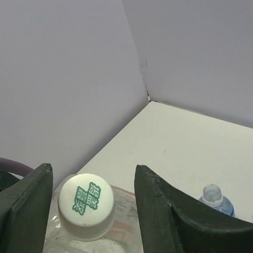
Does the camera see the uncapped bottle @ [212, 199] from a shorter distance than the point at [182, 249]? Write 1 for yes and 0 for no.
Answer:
0
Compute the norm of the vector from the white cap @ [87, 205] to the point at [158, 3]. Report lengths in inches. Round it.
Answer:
roughly 28 in
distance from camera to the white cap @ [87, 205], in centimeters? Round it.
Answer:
Looks like 13 cm.
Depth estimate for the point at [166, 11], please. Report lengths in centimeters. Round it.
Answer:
Somewhere near 74 cm.
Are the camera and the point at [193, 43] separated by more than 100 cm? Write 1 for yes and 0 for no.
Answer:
0
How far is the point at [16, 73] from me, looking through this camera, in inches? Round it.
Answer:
It's about 24 in away.
